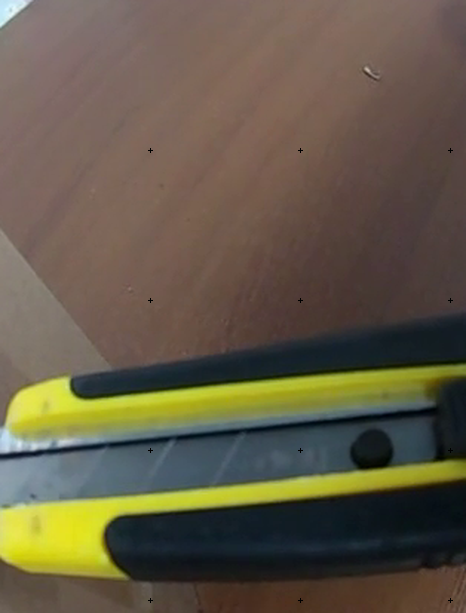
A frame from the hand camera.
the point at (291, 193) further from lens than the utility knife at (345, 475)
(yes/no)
yes

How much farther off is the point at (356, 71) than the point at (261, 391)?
30.7 centimetres

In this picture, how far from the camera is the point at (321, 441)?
7.5 centimetres

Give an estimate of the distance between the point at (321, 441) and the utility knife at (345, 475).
0.7 centimetres

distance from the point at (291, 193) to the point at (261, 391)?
26.3 centimetres

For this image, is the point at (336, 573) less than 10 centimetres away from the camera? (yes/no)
yes

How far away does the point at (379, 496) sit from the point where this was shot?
6.6 centimetres

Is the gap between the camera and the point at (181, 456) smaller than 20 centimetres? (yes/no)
yes

